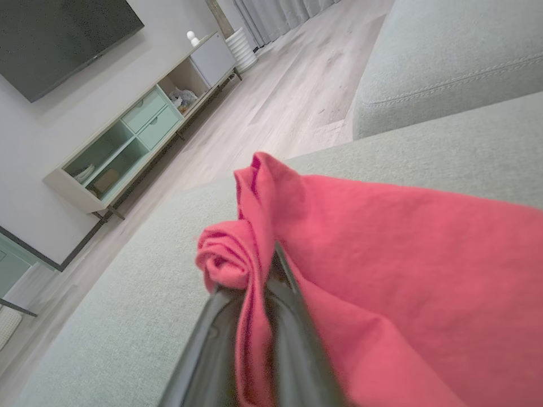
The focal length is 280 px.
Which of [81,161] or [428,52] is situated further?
[81,161]

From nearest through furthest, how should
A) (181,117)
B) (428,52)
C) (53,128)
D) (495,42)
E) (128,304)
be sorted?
(128,304), (495,42), (428,52), (53,128), (181,117)

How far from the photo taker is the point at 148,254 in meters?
0.40

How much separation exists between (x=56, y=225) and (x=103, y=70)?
1282 mm

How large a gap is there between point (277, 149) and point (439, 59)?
94.1 cm

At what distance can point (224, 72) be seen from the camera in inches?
108.51

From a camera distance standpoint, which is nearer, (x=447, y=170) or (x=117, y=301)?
(x=447, y=170)

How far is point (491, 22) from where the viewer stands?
0.39m

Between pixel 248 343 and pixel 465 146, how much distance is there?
239mm

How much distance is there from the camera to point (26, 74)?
175.6cm

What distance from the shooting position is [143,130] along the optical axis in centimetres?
203.8

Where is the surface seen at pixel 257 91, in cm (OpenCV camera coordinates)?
(-11.7, -87.7, 226.8)

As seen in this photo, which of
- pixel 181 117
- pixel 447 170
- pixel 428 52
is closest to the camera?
pixel 447 170

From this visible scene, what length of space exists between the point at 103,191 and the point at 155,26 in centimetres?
169.9

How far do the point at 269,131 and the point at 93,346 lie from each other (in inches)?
53.89

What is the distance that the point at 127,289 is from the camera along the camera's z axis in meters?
0.36

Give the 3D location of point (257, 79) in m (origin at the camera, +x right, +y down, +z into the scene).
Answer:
(-0.128, -1.108, 2.582)

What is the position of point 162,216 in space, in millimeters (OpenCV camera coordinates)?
(-197, 24, 489)

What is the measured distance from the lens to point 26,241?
171.0 centimetres

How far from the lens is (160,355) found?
0.23 m

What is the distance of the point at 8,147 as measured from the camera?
5.549ft

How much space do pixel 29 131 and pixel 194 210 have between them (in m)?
2.10

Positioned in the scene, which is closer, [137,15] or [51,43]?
[51,43]
